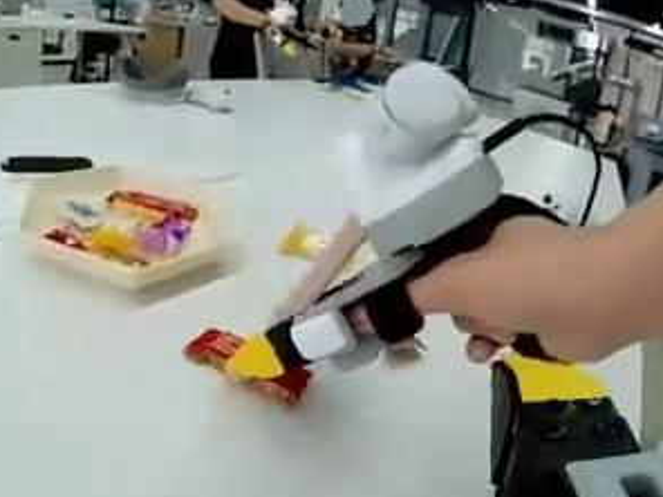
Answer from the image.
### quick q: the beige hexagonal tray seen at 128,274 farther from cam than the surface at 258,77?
No.

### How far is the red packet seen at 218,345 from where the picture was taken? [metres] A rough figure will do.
About 0.32 metres.

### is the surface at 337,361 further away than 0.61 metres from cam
No.

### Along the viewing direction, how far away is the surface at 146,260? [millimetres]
I'd say 379 millimetres.

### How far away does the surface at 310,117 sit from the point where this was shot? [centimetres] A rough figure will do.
About 108 centimetres from the camera.

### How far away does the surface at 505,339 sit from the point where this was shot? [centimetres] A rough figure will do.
That's 22 centimetres.

